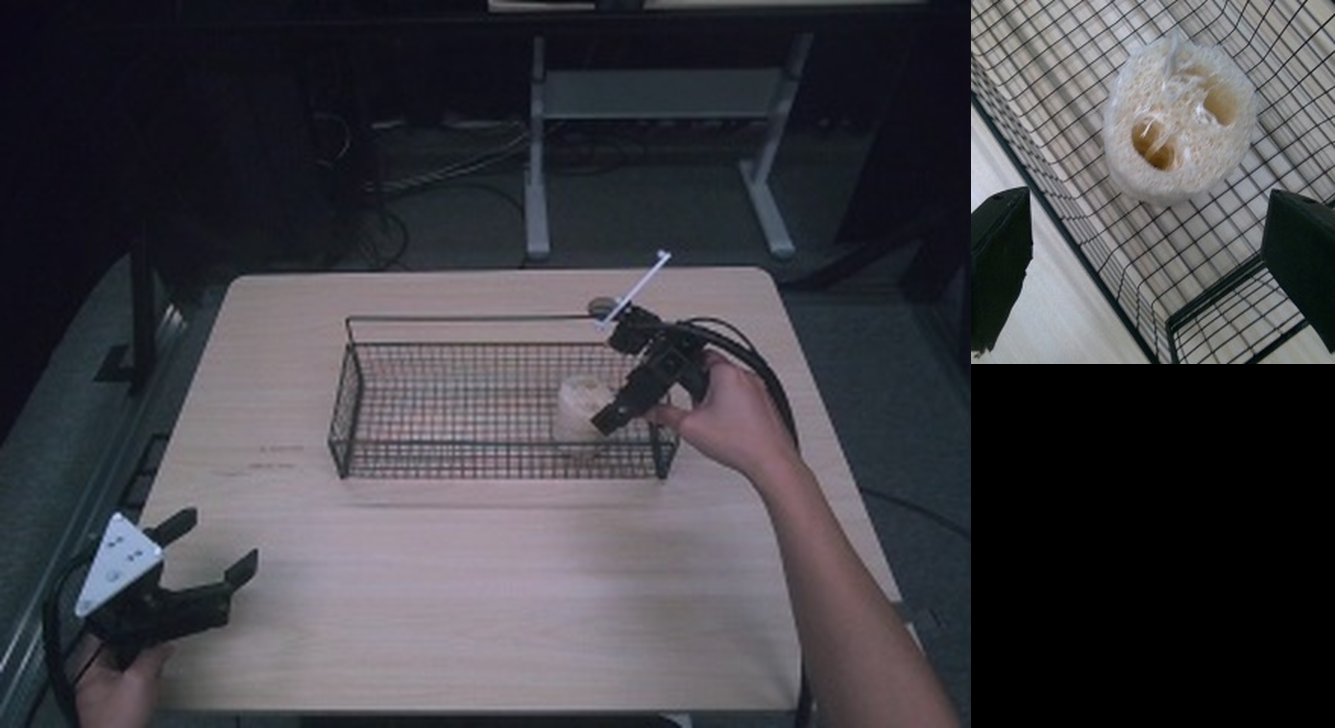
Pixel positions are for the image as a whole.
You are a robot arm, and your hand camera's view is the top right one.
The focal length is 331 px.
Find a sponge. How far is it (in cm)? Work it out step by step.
Pixel: (1181, 116)
Edges: (1109, 96), (1246, 151)
Apparent size = √((1246 - 1109)² + (151 - 96)²) = 148 px
Real size ≈ 5.9 cm
Distance = focal length · real size / apparent size = 331 · 5.9 / 148 = 13.2 cm
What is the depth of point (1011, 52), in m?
0.221
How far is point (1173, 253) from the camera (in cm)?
20.3
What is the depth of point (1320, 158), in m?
0.202
